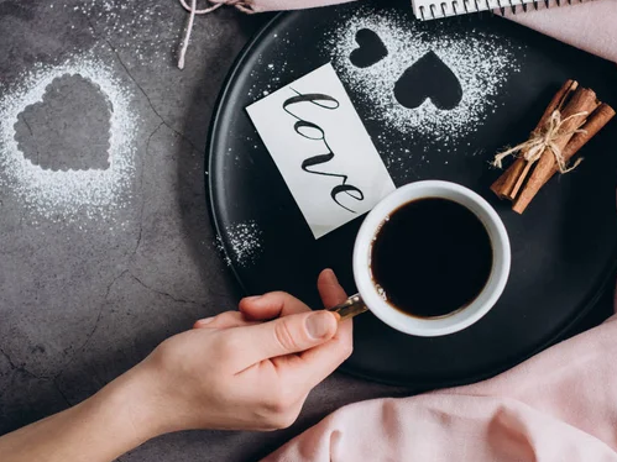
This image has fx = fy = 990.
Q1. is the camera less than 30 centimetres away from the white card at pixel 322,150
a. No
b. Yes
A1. a

